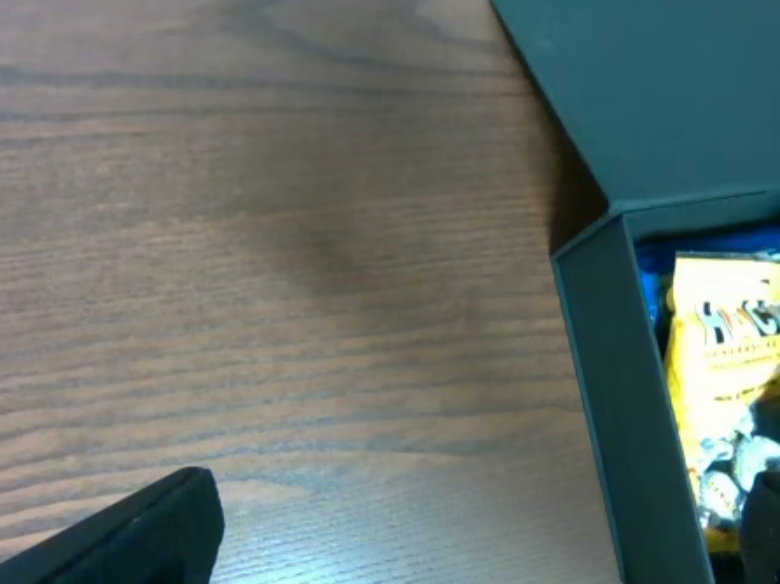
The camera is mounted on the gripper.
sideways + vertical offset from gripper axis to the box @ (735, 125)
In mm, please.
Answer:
right: 132 / up: 25
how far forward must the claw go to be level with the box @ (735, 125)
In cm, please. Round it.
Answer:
23
